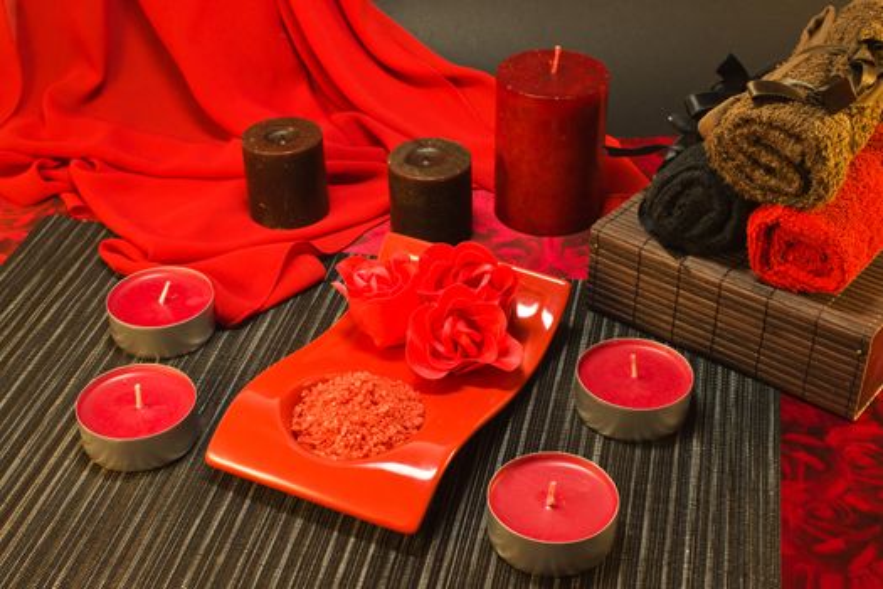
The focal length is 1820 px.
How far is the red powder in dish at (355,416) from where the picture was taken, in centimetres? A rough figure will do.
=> Somewhere near 90 cm.
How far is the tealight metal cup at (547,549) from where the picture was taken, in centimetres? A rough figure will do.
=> Somewhere near 84 cm.
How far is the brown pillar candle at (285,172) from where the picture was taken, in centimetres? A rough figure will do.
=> Somewhere near 108 cm.
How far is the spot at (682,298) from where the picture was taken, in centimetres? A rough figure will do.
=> Somewhere near 98 cm.
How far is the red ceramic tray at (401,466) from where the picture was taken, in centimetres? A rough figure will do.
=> Somewhere near 88 cm.
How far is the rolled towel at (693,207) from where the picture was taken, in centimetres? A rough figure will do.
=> Somewhere near 95 cm.
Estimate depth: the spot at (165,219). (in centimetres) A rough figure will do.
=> The depth is 110 cm.
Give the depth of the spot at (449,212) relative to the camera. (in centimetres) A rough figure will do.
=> It's roughly 106 cm from the lens.
